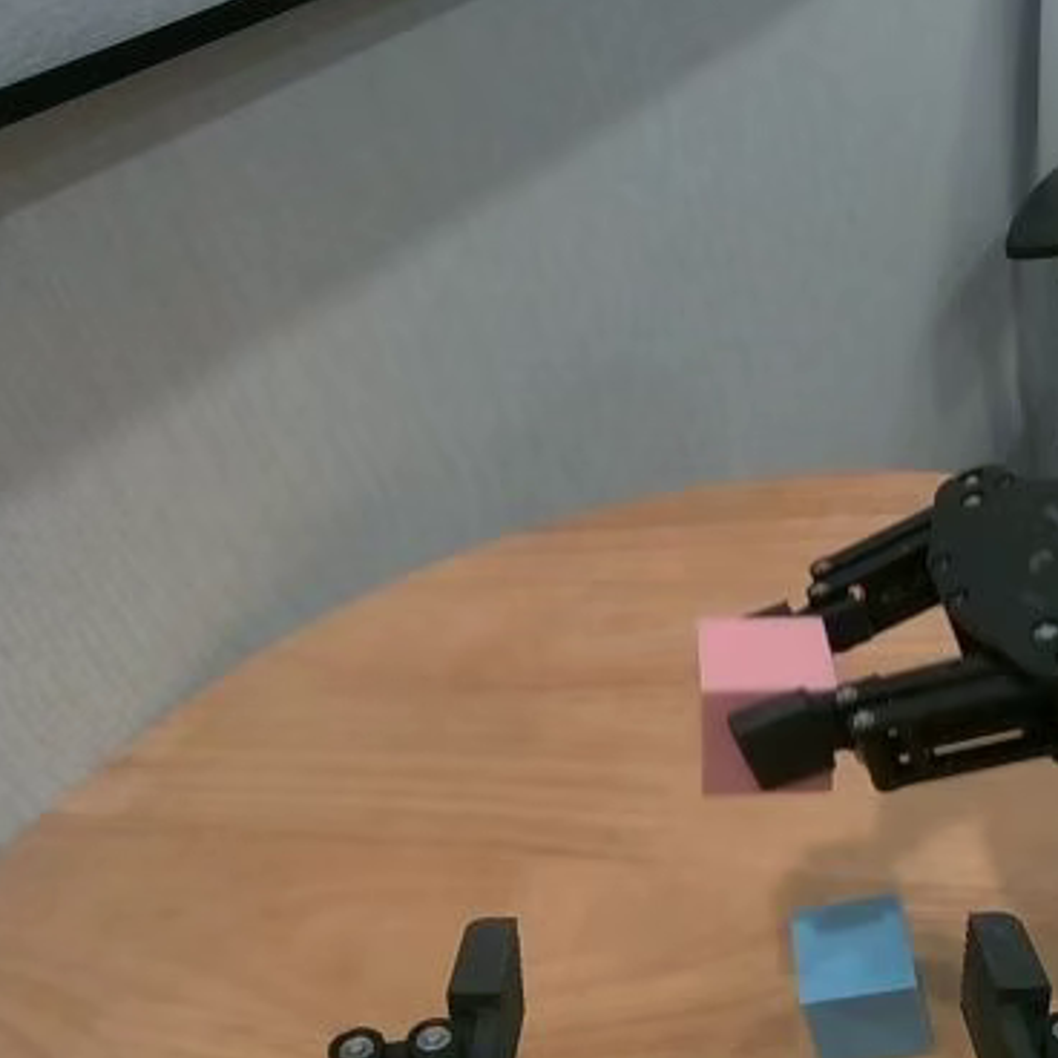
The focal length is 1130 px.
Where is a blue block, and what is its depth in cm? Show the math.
Position in the image: (852, 958)
Edge pixels: (801, 992), (914, 973)
Apparent size = sqrt((914 - 801)^2 + (992 - 973)^2) = 115 px
Actual size ≈ 2.9 cm
Distance = focal length * actual size / apparent size = 1130 * 2.9 / 115 = 28.5 cm
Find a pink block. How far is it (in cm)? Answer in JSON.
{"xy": [751, 659], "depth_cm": 25.3}
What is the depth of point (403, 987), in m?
0.357
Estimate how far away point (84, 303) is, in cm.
46.3
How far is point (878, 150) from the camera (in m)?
1.002
